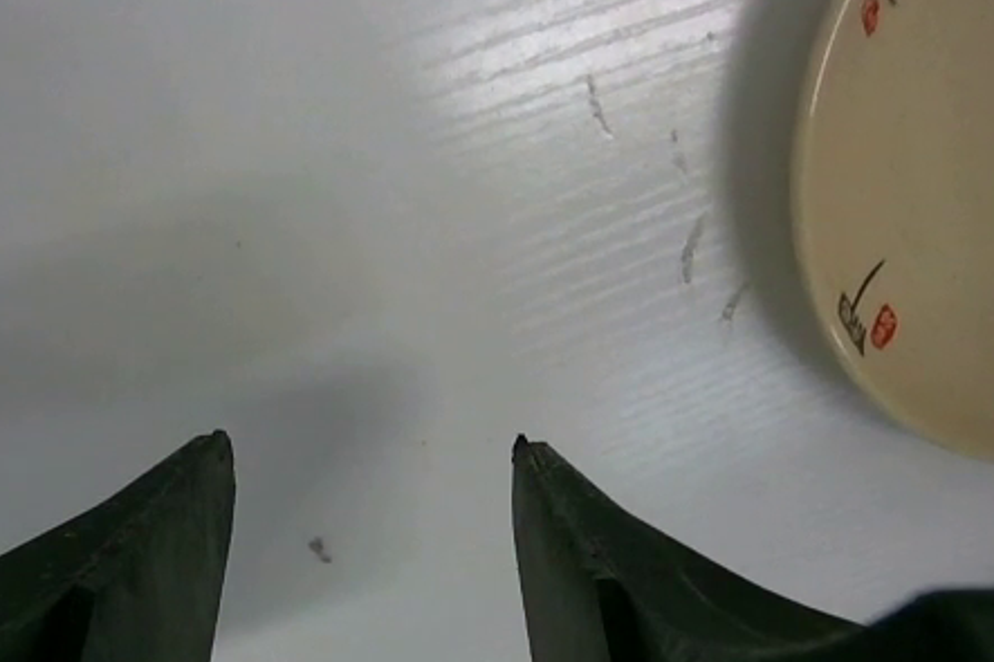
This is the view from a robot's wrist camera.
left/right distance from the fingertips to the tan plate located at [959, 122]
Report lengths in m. right by 0.125m
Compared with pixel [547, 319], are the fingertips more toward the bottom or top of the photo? bottom
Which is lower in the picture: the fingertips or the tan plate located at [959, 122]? the fingertips
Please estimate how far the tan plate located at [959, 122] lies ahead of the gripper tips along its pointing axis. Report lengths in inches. 3.0in
